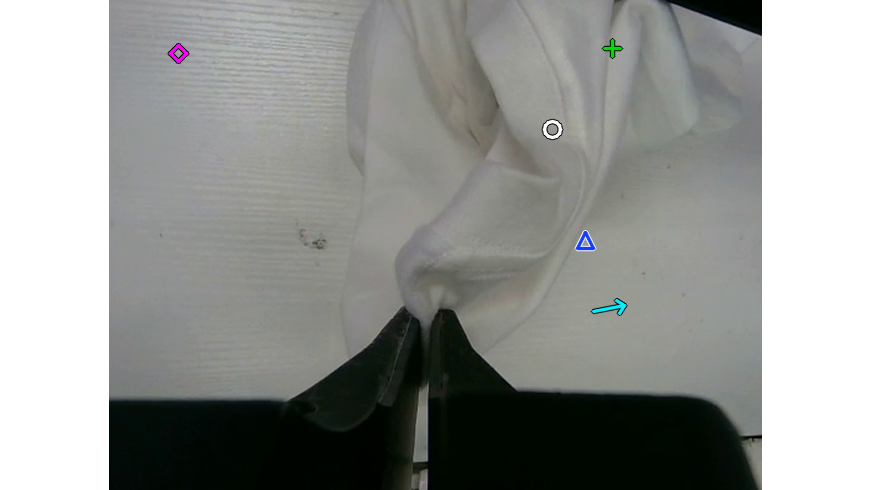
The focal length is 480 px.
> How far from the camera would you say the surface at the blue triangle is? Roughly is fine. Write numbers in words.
Thirty-one centimetres
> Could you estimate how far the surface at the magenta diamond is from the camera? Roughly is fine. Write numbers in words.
Twenty-six centimetres
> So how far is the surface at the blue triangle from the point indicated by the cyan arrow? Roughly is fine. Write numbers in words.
Five centimetres
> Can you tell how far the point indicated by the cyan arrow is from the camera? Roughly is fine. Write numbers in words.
Thirty-two centimetres
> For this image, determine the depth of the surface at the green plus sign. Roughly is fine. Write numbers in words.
Eighteen centimetres
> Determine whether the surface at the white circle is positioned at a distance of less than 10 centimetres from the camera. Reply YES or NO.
NO
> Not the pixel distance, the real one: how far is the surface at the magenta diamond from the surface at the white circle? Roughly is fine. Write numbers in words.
Twenty-one centimetres
